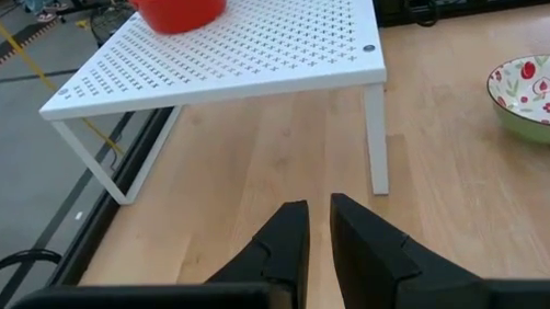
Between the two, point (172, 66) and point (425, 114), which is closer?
point (172, 66)

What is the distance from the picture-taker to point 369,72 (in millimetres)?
263

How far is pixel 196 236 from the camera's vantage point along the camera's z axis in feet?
1.259

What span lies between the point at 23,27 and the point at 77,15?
76.1 centimetres

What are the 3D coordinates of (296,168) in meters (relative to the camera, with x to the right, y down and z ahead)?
(0.025, 0.016, 0.421)

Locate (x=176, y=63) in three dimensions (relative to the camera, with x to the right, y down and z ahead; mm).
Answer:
(-95, -89, 343)

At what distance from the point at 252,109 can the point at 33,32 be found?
4360 mm

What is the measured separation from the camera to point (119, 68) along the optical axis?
36.4cm

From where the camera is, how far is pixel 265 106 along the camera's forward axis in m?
0.524

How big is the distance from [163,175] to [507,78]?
42.8 cm

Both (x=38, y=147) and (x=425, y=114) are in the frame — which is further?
(x=38, y=147)

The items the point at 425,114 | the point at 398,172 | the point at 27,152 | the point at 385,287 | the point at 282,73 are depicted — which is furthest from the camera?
the point at 27,152

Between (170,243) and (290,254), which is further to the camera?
(170,243)

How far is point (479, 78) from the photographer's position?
462 mm

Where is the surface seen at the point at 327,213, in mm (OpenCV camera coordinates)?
(53, 60, 365)

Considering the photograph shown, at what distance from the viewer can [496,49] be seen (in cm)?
49.5

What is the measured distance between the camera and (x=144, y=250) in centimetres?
38.7

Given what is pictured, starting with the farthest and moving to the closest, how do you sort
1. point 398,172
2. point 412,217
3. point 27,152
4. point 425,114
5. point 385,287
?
1. point 27,152
2. point 425,114
3. point 398,172
4. point 412,217
5. point 385,287

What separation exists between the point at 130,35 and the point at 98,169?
163mm

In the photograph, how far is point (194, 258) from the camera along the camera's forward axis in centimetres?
36.5

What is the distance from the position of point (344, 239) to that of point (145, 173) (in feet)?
1.407

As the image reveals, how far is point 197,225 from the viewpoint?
0.394 m

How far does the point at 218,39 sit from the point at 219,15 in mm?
66
